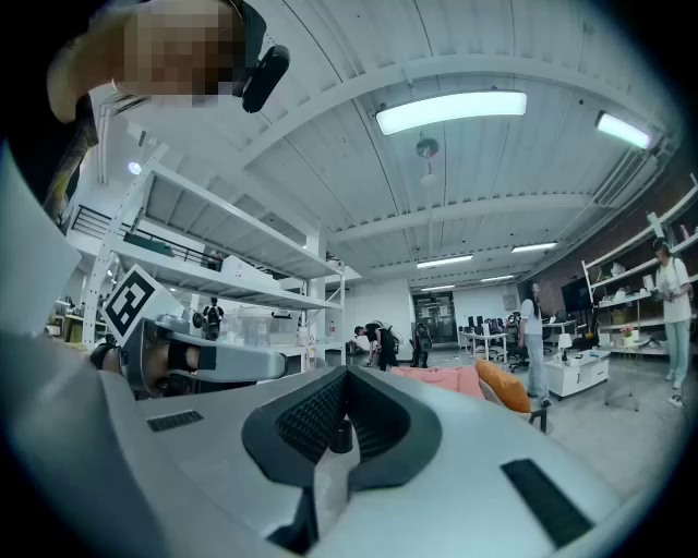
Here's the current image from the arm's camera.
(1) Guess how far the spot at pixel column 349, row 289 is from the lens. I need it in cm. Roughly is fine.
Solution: 575
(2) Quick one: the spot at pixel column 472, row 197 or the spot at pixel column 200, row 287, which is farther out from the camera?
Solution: spot at pixel column 472, row 197
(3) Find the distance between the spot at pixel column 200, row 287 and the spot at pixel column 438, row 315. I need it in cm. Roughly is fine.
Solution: 635
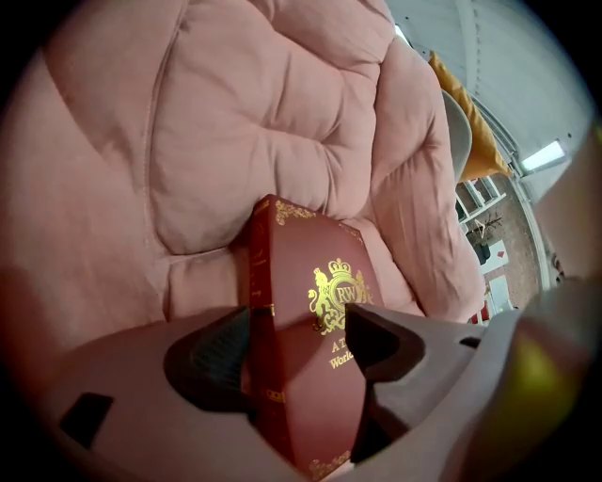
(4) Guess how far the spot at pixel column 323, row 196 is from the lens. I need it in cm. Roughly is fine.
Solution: 21
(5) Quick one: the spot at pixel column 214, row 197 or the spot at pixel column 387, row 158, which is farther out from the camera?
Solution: spot at pixel column 387, row 158
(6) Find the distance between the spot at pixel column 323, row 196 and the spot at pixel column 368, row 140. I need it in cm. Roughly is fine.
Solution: 15
